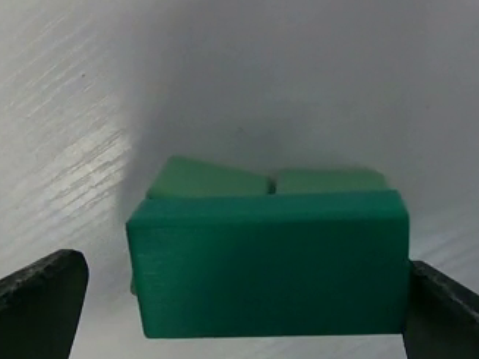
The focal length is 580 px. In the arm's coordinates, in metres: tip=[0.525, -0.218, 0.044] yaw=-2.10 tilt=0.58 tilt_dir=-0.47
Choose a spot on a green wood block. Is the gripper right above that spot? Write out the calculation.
Green wood block: at (276, 264)
Where the gripper would land: (237, 268)
Error right in the image ≈ 0.011 m
Error up in the image ≈ 0.013 m
Image right, in the arm's axes = (cos(yaw), sin(yaw)) = (cos(-2.10), sin(-2.10)) = (-0.505, -0.863)
Image up, in the arm's axes = (-sin(yaw), cos(yaw)) = (0.863, -0.505)
Move = error right * image right + error up * image up = 0.011 * (-0.505, -0.863) + 0.013 * (0.863, -0.505) = (0.006, -0.016) m
New position = tip + move = (0.525, -0.218) + (0.006, -0.016) = (0.531, -0.234) m
Length of the move = sqrt(0.006^2 + (-0.016)^2) = 0.017 m
Lined up (within 0.02 m)? 0.017 < 0.02, so yes
